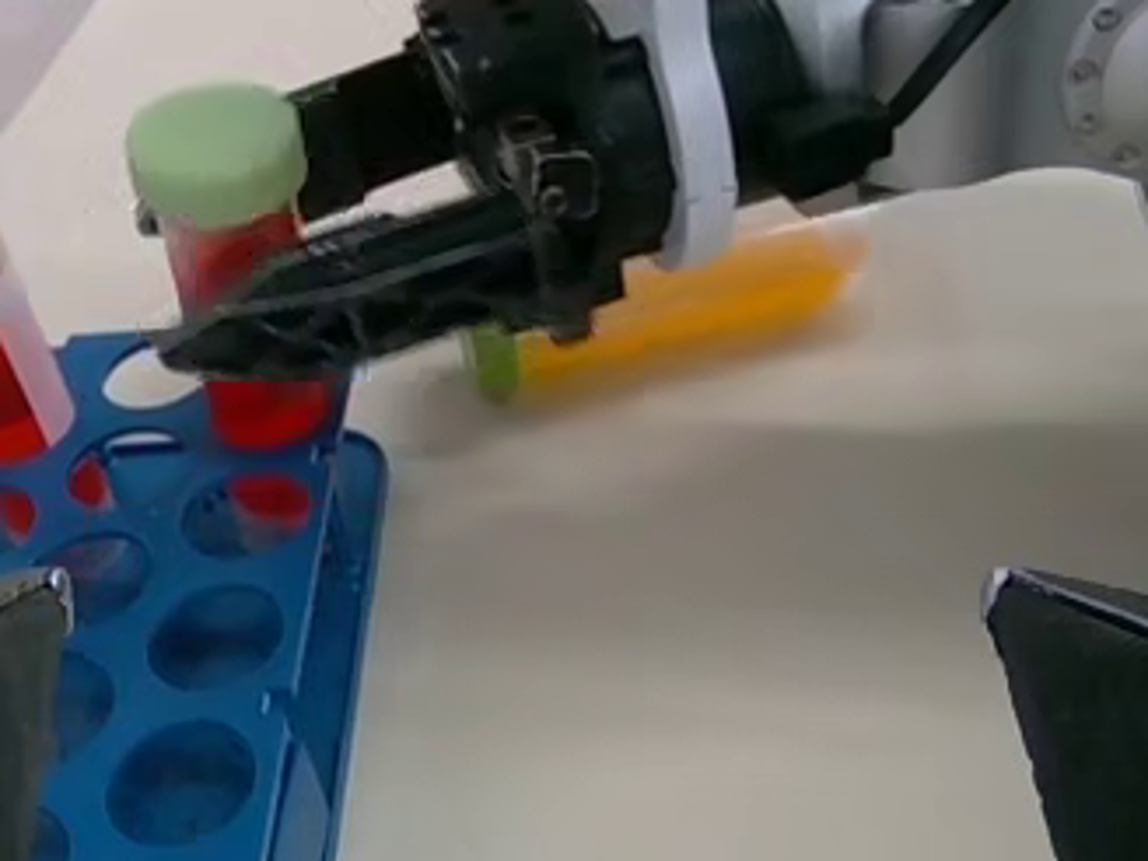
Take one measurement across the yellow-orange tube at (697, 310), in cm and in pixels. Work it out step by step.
True size ≈ 11.0 cm
Endpoints: (474, 378), (860, 261)
Apparent size = √((860 − 474)² + (378 − 261)²) = 403 px
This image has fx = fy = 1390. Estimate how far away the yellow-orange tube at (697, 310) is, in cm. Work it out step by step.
Distance from the camera = focal length × true size / apparent size = 1390 × 11.0 / 403 = 37.9 cm
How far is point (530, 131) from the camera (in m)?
0.266
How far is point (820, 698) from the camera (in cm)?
28.4
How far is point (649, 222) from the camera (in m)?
0.271
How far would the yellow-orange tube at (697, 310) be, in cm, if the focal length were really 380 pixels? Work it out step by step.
Distance from the camera = focal length × true size / apparent size = 380 × 11.0 / 403 = 10.4 cm
